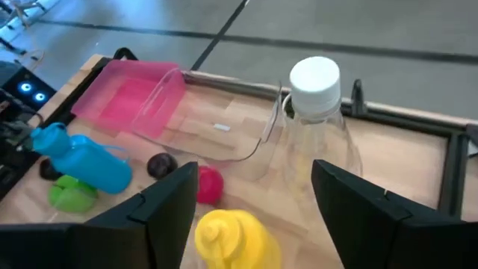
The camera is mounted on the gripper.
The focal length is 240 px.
Q: Suppose someone stood far beyond both objects, looking straight back toward the camera. Which would be nearer to them, the yellow bottle at column 231, row 235 or the white cap at column 314, row 82?
A: the yellow bottle
Q: Shifting my gaze from the white cap at column 314, row 82 to the yellow bottle at column 231, row 235 in this shot, do my eyes move left or right?
A: left
Q: Is the x-value of the white cap at column 314, row 82 larger than that of the yellow bottle at column 231, row 235 in the image?
A: yes
Q: Rotate this image 180 degrees: would the yellow bottle at column 231, row 235 then appear higher than the white cap at column 314, row 82?
A: yes
Q: If you cropped rows off the bottom of the photo one at a time, which of the white cap at column 314, row 82 or the yellow bottle at column 231, row 235 would disappear first?
A: the yellow bottle
Q: If the yellow bottle at column 231, row 235 and the white cap at column 314, row 82 were slid sideways until both sat on one line of sight from the camera, which would block the view of the other, the yellow bottle at column 231, row 235 or the white cap at column 314, row 82?
A: the white cap
